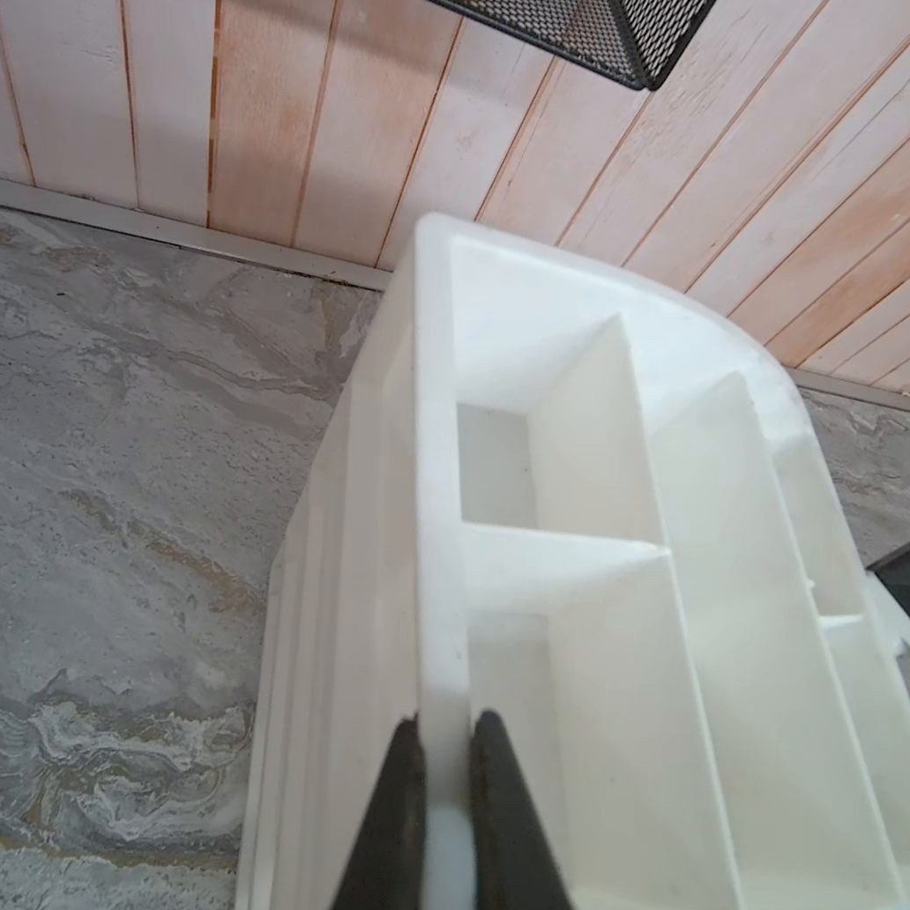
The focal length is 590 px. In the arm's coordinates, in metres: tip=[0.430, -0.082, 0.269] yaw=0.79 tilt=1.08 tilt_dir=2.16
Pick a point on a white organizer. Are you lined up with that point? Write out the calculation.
White organizer: at (567, 548)
Where the gripper would land if it went straight down: (274, 790)
Error right in the picture ≈ 0.045 m
Error up in the picture ≈ 0.046 m
Picture right, in the arm's axes = (cos(yaw), sin(yaw)) = (cos(0.79), sin(0.79)) = (0.704, 0.710)
Picture up, in the arm's axes = (-sin(yaw), cos(yaw)) = (-0.710, 0.704)
Move = error right × picture right + error up × picture up = 0.045 × (0.704, 0.710) + 0.046 × (-0.710, 0.704) = (-0.001, 0.064) m
Goal = tip + move = (0.430, -0.082) + (-0.001, 0.064) = (0.429, -0.018) m
Length of the move = √((-0.001)² + 0.064²) = 0.064 m
Lined up (within 0.02 m)? 0.064 ≥ 0.02, so no
